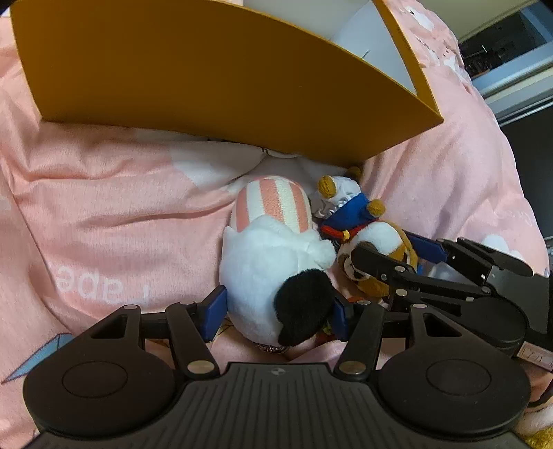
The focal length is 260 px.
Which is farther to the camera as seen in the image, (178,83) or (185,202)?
(185,202)

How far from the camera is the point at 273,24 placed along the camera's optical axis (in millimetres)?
93

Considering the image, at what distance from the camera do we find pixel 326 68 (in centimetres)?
12.4

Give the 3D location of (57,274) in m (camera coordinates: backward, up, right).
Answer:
(-0.120, -0.027, -0.142)

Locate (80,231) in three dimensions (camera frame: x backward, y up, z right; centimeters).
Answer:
(-12.9, 0.1, -12.5)

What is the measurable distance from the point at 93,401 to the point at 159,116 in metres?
0.171

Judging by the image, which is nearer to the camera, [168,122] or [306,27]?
[168,122]

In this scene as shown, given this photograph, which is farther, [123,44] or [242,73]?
[242,73]

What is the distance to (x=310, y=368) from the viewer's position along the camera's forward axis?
0.202ft

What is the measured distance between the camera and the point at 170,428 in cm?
3.8

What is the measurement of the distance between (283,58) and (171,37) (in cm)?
6.0

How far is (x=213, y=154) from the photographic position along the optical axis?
188 millimetres

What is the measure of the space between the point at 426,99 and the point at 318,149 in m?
0.109

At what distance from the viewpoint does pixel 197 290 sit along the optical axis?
15.8cm

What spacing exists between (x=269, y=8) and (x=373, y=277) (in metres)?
0.329

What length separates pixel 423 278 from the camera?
0.142 m

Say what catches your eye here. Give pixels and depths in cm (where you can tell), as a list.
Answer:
- dark doorway (501, 45)
- brown plush (377, 242): 18.5 cm
- orange box (207, 86): 13.4 cm
- white plush (270, 263): 13.4 cm

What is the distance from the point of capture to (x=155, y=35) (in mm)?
89
